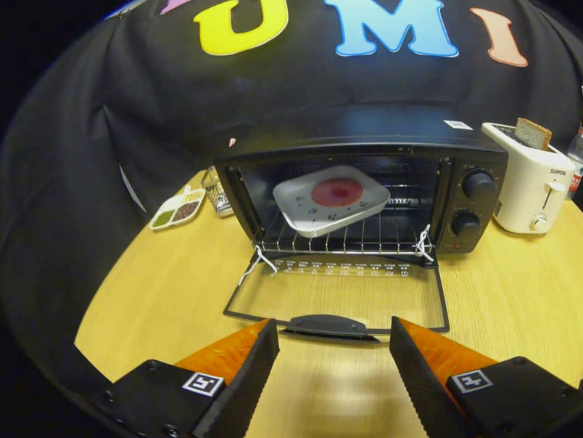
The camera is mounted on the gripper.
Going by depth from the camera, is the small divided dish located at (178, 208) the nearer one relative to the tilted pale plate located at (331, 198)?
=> No
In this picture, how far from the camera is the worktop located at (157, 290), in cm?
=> About 33.2 cm
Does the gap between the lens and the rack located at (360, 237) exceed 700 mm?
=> No
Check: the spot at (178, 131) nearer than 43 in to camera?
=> Yes
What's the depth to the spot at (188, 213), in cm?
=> About 48.1 cm
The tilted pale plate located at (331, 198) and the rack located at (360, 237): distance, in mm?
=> About 83 mm
